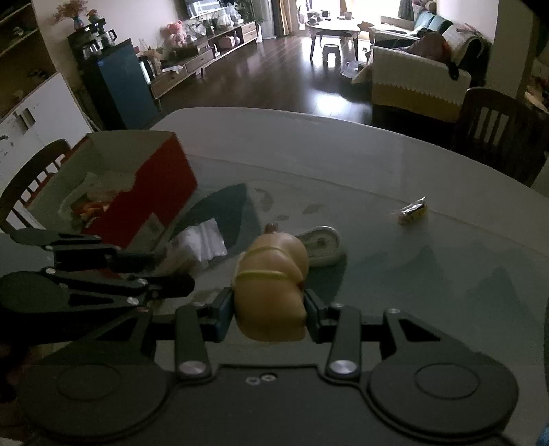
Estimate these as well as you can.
Do you have the open red box in sight? Return a boolean.
Answer: true
